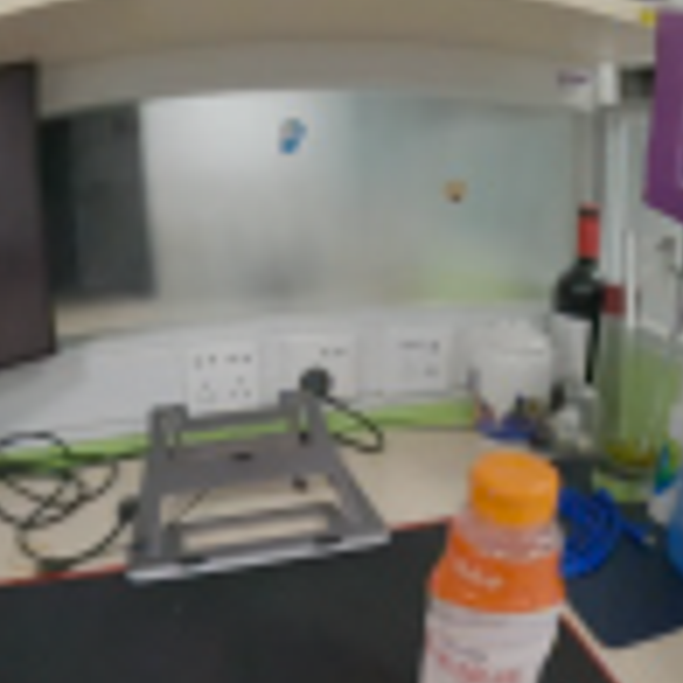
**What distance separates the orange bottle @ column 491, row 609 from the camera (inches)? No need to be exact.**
9

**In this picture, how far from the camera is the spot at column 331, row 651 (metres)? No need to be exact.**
0.39

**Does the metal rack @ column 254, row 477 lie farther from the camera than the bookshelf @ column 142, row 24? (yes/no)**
yes

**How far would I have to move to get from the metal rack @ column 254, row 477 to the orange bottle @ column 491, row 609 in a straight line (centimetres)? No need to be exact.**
37

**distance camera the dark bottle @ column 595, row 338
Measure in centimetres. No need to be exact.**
70

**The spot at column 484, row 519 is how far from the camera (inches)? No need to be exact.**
10

